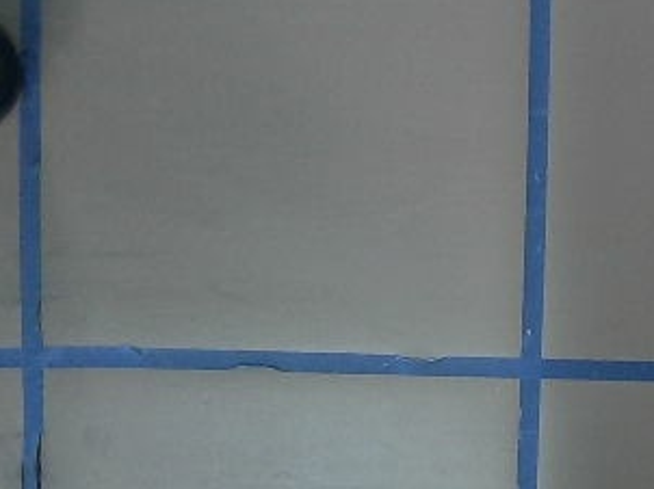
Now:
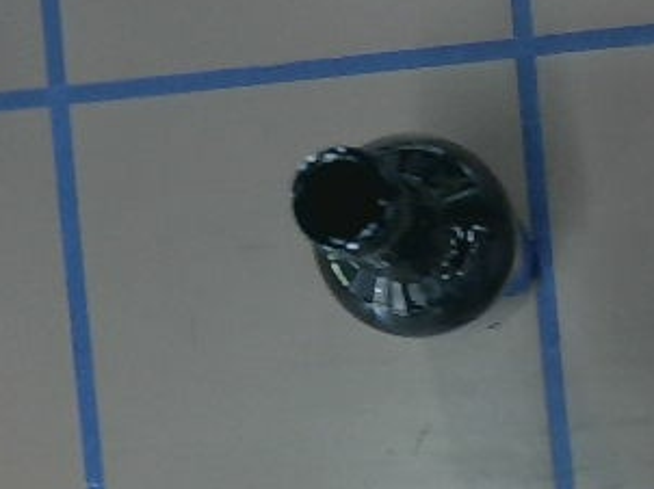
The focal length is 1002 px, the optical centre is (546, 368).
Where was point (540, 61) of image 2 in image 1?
out of view
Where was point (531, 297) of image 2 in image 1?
[15, 112]
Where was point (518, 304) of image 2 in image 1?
[0, 117]
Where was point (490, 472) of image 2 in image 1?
out of view
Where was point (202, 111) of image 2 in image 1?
out of view
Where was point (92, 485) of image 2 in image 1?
out of view
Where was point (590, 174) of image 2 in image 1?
out of view
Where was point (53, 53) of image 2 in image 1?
out of view
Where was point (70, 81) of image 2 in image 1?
out of view
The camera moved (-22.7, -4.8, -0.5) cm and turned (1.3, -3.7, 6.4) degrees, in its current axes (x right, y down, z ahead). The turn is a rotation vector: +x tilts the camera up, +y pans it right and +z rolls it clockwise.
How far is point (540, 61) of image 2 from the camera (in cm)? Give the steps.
In image 1: out of view, so can't triangulate
Depth ≈ 49.6 cm
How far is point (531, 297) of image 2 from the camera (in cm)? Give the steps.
In image 1: (15, 112)
Lens distortion: small
Without the rotation = (15, 112) rotated by (-1.3, 3.7, -6.4) degrees = (75, 199)
Parallax in x = 75 − 531 = -456 px
Pixels from centre = 75 − 546 = -471 px
Depth = (focal length × move right − pixels from centre × move ahead) ÷ parallax = (1002 × (-22.7) − (-471) × (-0.5)) ÷ (-456) = (-22745.4 − 235.5) ÷ (-456) = -22980.9 ÷ (-456) = 50.4 cm
